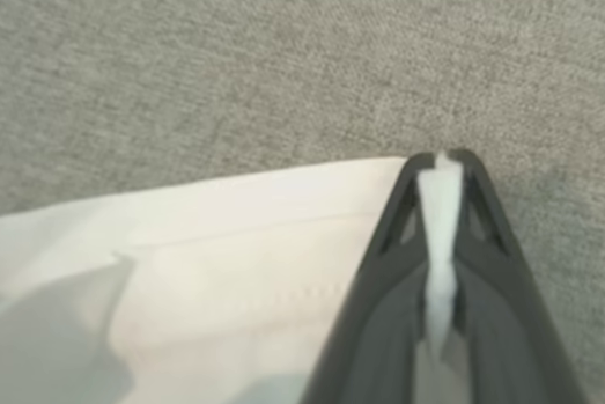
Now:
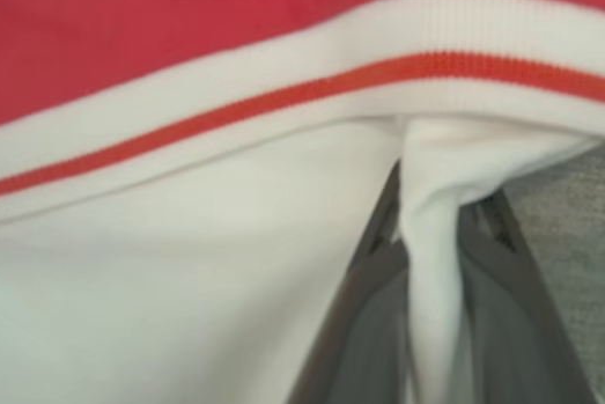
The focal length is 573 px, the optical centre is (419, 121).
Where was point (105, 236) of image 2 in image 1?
out of view
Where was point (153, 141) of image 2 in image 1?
out of view
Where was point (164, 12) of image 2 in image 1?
out of view
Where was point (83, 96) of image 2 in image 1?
out of view
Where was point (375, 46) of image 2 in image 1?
out of view
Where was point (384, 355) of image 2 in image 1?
on the gripper
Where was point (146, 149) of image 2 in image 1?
out of view
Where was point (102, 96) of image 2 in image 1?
out of view
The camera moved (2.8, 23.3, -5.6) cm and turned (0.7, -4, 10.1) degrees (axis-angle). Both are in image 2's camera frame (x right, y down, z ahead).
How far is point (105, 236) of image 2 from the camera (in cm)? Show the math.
In image 1: out of view, so can't triangulate
Depth ≈ 10.2 cm
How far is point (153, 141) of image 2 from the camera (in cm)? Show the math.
In image 1: out of view, so can't triangulate
Depth ≈ 10.2 cm
